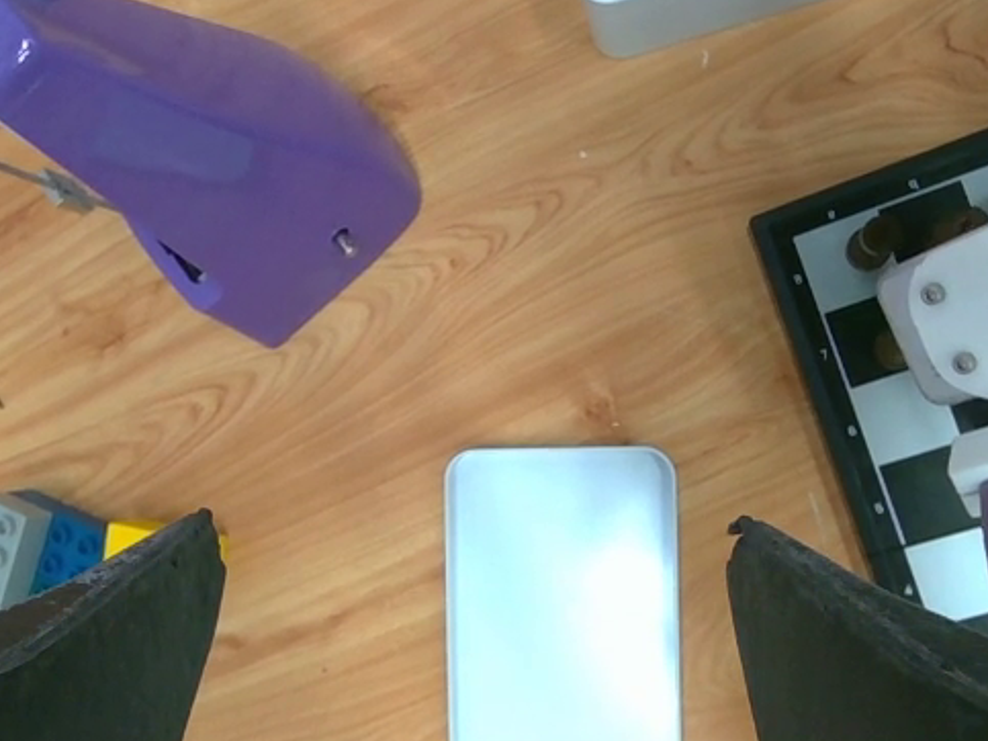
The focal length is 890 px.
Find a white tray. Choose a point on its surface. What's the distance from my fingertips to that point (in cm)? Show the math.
Where the fingertips would meet: at (473, 536), depth ~ 14.9 cm
White tray: at (565, 684), depth ~ 38.5 cm
Forward = object depth - fingertip depth = 38.5 - 14.9 = 23.6 cm
Right of the fingertips ~ 3.8 cm
Down from the fingertips ~ 9.2 cm
Straight-line distance = sqrt(forward**2 + right**2 + down**2) = sqrt(23.6**2 + 3.8**2 + 9.2**2) = 25.6 cm
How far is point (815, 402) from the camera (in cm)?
35.0
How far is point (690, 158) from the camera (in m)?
0.378
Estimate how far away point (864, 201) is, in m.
0.346
